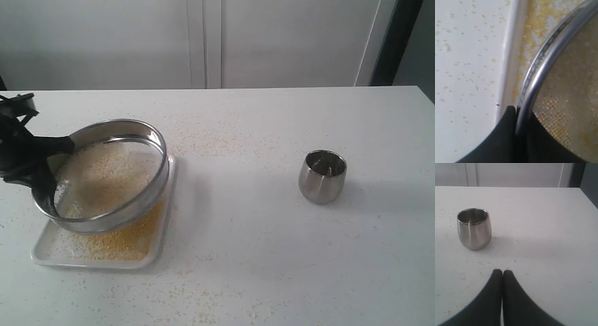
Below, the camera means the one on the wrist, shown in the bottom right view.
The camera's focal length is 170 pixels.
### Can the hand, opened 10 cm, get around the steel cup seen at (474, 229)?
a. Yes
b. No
a. Yes

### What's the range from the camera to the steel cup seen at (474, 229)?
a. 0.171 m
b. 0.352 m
b. 0.352 m

